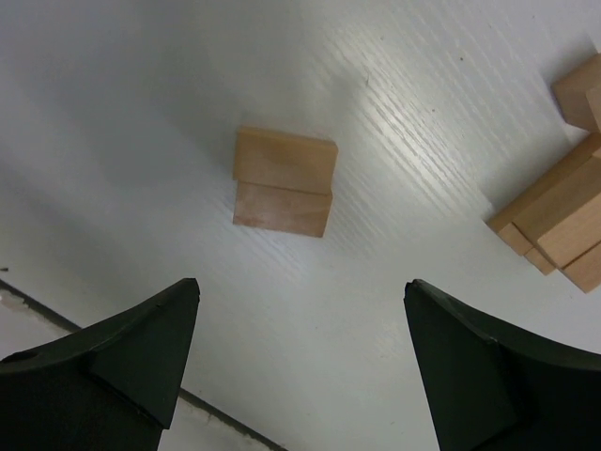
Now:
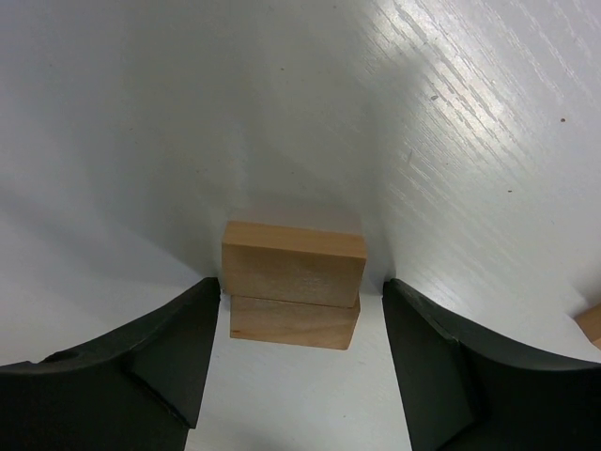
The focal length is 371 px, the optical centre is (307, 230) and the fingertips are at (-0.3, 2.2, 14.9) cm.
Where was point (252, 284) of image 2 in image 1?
[255, 172]
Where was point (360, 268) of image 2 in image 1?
[333, 160]
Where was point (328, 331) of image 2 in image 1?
[309, 217]
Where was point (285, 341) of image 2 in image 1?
[276, 227]
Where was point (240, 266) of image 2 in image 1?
[249, 154]
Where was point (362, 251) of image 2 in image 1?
[335, 148]
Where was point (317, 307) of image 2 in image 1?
[302, 195]
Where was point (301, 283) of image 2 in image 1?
[291, 173]
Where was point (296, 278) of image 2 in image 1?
[288, 167]
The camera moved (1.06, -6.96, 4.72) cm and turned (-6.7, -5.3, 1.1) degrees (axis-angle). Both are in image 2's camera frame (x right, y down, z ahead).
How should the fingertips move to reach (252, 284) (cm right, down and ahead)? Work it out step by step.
Same point in image 1: (255, 172)
Lens distortion: small
With the camera's turn undone = (255, 172) rotated by (6.7, 5.3, -1.1) degrees = (287, 128)
Parallax in y = 128 − 284 = -156 px
Pixels from centre = 128 − 230 = -102 px
Depth = (focal length × move down − pixels from centre × move ahead) / parallax = (371 × (-6.96) − (-102) × 4.72) / (-156) = (-2582.16 − (-481.44)) / (-156) = -2100.72 / (-156) = 13.5 cm
Right of the camera = (x − centre x) × depth / focal length = (252 − 307) × 13.5 / 371 = -2.0 cm
Down from the camera = (y − centre y) × depth / focal length = (284 − 230) × 13.5 / 371 = 2.0 cm
From the fingertips = (right, down, depth) − fingertips = (-2.0, 2.0, 13.5) − (-0.3, 2.2, 14.9) = (-1.7, -0.2, -1.4) cm
Between the fingers? maybe
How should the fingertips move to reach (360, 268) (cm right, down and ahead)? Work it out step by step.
Same point in image 1: (333, 160)
Lens distortion: small
With the camera's turn undone = (333, 160) rotated by (6.7, 5.3, -1.1) degrees = (367, 112)
Parallax in y = 112 − 268 = -156 px
Pixels from centre = 112 − 230 = -118 px
Depth = (focal length × move down − pixels from centre × move ahead) / parallax = (371 × (-6.96) − (-118) × 4.72) / (-156) = (-2582.16 − (-556.96)) / (-156) = -2025.2 / (-156) = 13.0 cm
Right of the camera = (x − centre x) × depth / focal length = (360 − 307) × 13.0 / 371 = 1.9 cm
Down from the camera = (y − centre y) × depth / focal length = (268 − 230) × 13.0 / 371 = 1.3 cm
From the fingertips = (right, down, depth) − fingertips = (1.9, 1.3, 13.0) − (-0.3, 2.2, 14.9) = (2.2, -0.9, -1.9) cm
Between the fingers? no
